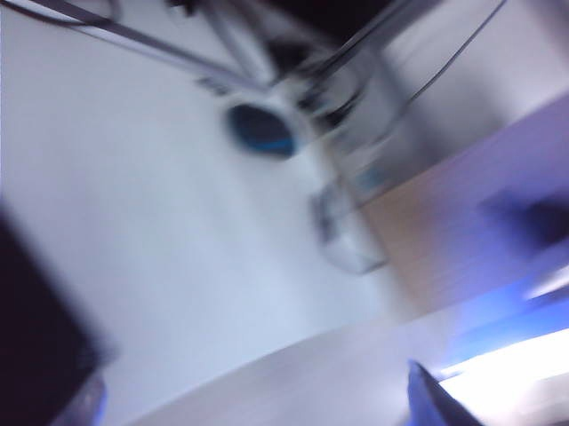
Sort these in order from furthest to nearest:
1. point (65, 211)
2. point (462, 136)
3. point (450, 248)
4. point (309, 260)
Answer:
point (462, 136) → point (450, 248) → point (309, 260) → point (65, 211)

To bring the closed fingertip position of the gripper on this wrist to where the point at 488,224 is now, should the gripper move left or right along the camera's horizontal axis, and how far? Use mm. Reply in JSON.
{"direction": "right", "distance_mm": 286}

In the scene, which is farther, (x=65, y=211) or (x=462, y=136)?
(x=462, y=136)

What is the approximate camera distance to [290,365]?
1.354ft

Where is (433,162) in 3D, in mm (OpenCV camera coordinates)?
(255, -93, 729)

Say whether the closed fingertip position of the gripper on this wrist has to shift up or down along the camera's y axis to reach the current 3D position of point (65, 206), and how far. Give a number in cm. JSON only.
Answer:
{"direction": "up", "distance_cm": 4.3}

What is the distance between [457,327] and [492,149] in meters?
0.30

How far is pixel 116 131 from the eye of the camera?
322mm

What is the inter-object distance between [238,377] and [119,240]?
16.8cm

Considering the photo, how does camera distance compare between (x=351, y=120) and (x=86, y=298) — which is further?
(x=351, y=120)

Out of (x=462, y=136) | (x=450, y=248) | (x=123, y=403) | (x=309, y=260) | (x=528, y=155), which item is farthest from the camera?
(x=462, y=136)

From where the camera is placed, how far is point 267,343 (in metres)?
0.33

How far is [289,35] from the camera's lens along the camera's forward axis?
0.70m

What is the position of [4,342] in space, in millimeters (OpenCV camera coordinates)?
(-138, 62, 194)

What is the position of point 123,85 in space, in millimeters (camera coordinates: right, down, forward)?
(-147, -112, 353)

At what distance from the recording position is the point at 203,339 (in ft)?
0.94

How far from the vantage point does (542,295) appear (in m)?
0.59

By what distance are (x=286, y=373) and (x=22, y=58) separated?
1.144 ft

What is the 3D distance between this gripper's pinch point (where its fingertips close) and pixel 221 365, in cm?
20.8

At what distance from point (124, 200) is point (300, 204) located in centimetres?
21.8

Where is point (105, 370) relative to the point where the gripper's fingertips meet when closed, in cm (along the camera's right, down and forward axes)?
(-9.7, 5.1, 13.6)

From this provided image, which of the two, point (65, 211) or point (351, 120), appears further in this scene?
point (351, 120)

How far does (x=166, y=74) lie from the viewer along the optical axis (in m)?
0.41

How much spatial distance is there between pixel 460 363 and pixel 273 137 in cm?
50.5

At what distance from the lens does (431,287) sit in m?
0.62

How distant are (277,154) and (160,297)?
243 mm

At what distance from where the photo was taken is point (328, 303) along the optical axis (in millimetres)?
415
